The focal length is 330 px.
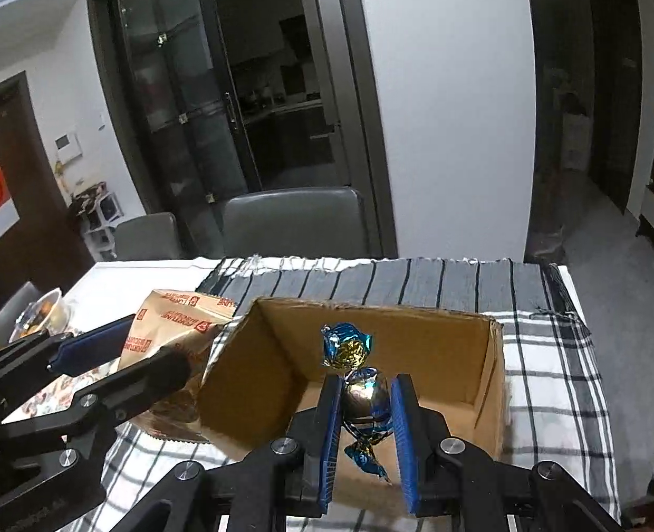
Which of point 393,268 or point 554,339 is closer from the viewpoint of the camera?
point 554,339

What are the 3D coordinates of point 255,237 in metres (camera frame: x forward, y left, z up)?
(0.747, 0.168, 0.067)

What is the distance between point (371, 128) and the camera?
1205mm

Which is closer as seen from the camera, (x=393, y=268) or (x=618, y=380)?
(x=393, y=268)

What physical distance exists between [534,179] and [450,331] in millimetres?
1186

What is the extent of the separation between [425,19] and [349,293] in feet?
3.330

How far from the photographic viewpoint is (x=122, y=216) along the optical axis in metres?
1.978

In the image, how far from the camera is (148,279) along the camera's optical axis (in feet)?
2.568

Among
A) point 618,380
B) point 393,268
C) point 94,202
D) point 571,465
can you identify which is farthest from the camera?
point 94,202

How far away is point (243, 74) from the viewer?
3286 mm

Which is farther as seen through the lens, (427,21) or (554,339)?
(427,21)

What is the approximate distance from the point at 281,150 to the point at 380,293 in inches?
131.19

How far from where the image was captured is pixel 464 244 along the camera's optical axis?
4.464 ft

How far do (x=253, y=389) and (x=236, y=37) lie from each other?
154.84 inches

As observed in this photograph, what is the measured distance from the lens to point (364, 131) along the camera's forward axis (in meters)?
1.285

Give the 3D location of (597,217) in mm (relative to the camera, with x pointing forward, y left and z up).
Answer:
(1761, -1957, 417)

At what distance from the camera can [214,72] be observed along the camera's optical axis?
51.88 inches

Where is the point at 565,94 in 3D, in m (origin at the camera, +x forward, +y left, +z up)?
(2.264, -2.272, 1.808)

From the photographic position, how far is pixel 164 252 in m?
0.858

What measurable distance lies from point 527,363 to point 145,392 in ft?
1.353

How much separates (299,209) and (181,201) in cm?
153.1

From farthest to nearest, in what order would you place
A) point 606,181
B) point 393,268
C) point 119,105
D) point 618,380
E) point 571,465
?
point 606,181 → point 119,105 → point 618,380 → point 393,268 → point 571,465

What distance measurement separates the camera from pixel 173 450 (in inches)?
14.02
